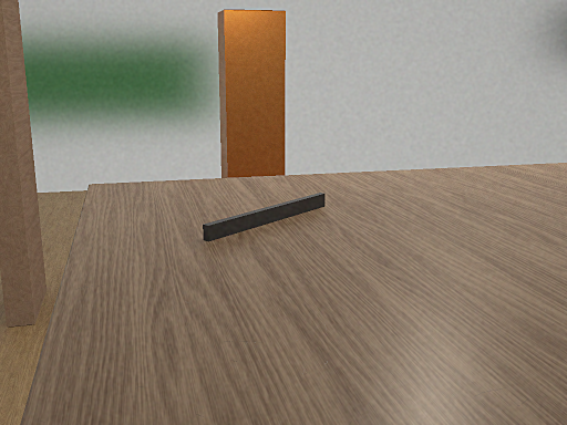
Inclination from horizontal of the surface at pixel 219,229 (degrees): 89°
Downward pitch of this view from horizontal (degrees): 14°
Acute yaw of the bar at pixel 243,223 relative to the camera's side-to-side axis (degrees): 50°
